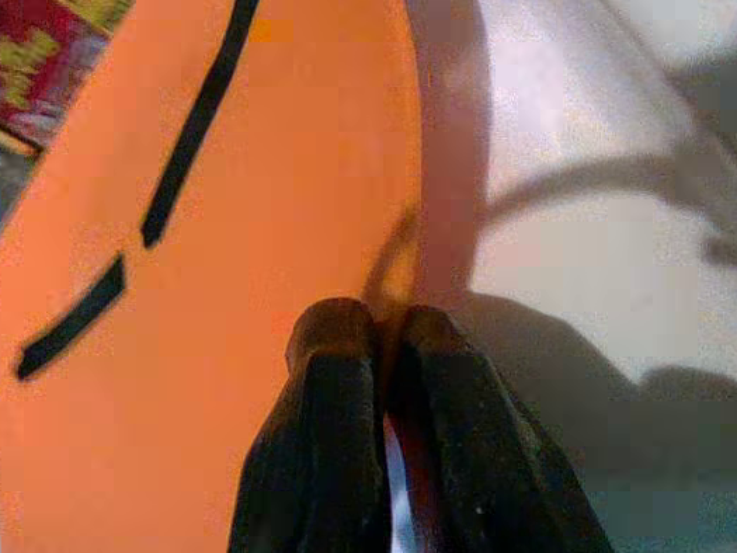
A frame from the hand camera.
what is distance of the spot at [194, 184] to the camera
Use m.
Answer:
0.165
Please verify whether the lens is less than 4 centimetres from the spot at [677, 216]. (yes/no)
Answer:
no
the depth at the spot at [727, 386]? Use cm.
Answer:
8.1
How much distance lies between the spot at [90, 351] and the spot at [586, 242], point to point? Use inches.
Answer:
6.4
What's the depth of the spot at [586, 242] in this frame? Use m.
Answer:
0.099
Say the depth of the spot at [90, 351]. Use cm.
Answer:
18.7
